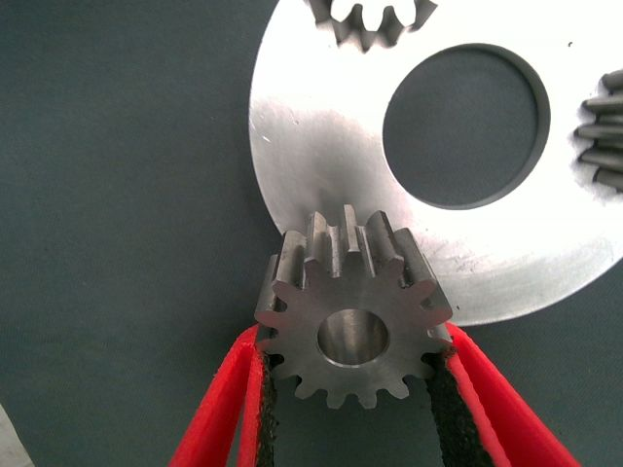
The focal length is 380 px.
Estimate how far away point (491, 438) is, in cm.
6.2
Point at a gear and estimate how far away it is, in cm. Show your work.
Position in the image: (353, 305)
Endpoints: (268, 354), (429, 268)
Span in the image = √((429 - 268)² + (354 - 268)²) = 183 px
Actual span ≈ 3.9 cm
Distance = focal length · actual span / span in the image = 380 · 3.9 / 183 = 8.1 cm
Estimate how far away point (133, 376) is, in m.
0.164
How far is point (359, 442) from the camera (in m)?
0.163
